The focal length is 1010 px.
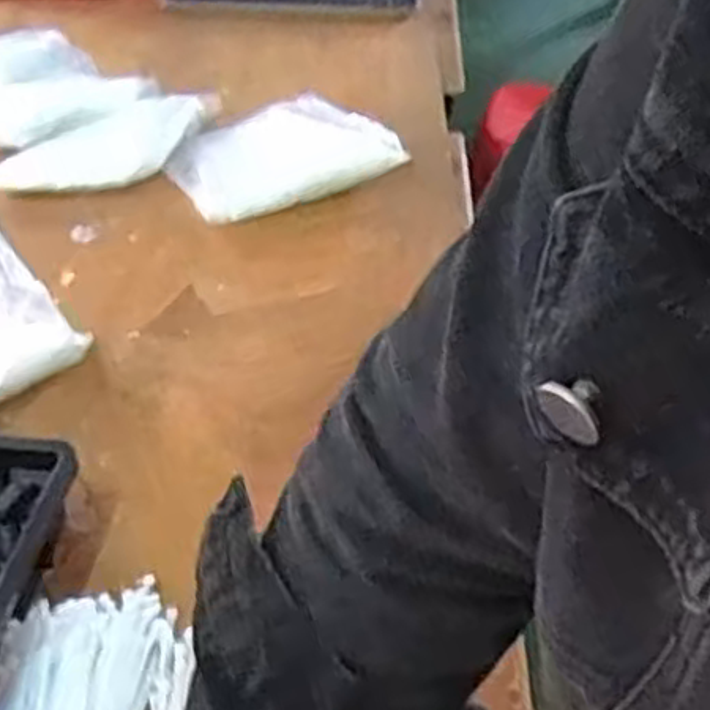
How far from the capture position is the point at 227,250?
962 millimetres

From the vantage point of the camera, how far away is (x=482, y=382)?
0.929 ft

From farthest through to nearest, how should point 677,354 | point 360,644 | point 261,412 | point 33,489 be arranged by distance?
point 261,412 → point 33,489 → point 360,644 → point 677,354

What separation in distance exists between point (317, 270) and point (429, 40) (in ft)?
2.33

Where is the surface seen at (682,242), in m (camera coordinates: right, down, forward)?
(0.064, -0.022, 0.198)

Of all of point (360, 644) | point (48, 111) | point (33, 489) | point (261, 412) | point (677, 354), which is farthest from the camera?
point (48, 111)

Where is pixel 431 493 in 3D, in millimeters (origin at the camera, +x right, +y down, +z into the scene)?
(23, 41, 307)

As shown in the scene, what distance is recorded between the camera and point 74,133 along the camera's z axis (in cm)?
112.1

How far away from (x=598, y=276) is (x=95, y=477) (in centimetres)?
58.6

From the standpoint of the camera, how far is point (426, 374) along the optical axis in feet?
0.98

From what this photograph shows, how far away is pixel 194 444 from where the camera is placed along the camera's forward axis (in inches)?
30.22

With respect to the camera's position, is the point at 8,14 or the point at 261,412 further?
the point at 8,14

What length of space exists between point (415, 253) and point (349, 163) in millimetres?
151

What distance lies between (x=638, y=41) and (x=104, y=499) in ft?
1.85

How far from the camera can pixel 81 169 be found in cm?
108.0

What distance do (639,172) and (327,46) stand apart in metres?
1.35

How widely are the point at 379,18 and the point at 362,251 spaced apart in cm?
68.4

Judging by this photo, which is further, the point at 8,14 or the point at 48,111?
the point at 8,14

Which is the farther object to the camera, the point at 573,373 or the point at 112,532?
the point at 112,532

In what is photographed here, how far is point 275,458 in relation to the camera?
74.9 centimetres

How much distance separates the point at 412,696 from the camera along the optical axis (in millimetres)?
339

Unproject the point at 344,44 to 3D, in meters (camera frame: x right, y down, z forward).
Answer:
(-0.015, -0.465, 1.476)

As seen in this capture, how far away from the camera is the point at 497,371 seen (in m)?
0.28
